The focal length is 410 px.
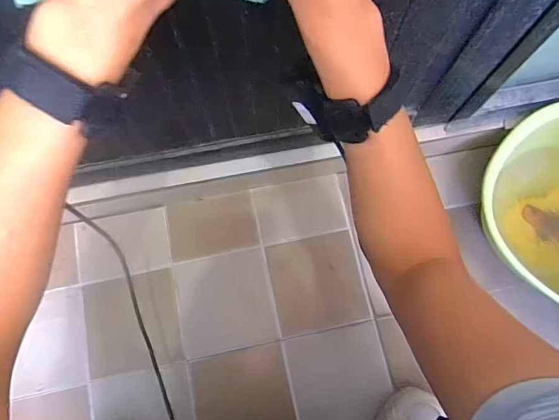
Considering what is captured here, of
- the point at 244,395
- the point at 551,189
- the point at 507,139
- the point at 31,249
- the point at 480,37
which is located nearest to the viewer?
the point at 31,249

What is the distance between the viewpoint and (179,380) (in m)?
0.613

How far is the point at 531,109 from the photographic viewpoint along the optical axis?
1.968 ft

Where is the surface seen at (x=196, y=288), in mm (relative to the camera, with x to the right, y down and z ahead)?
(-133, 125, 654)

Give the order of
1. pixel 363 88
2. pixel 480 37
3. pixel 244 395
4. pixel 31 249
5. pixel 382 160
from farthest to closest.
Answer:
1. pixel 244 395
2. pixel 480 37
3. pixel 382 160
4. pixel 363 88
5. pixel 31 249

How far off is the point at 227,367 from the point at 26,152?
0.691 m

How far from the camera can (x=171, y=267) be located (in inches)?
25.59

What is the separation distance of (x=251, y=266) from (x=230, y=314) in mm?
82

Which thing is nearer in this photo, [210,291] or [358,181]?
[358,181]

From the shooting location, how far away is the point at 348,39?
25.7cm

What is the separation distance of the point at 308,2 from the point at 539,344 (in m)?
0.262

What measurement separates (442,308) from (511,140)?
1.277 feet

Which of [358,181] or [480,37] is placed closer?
[358,181]

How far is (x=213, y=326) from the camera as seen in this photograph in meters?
0.644

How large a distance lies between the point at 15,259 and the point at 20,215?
2.6 centimetres

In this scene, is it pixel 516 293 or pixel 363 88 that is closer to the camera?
pixel 363 88

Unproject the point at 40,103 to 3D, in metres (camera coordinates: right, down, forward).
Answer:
(-0.127, -0.056, 0.214)

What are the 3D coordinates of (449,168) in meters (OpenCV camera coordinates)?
(0.283, -0.069, 0.687)

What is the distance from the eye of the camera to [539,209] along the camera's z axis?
2.124 ft

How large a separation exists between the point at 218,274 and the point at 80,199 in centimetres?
23.4

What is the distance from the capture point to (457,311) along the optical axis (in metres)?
0.300

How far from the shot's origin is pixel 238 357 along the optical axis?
2.689ft

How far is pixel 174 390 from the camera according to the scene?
1.993 feet
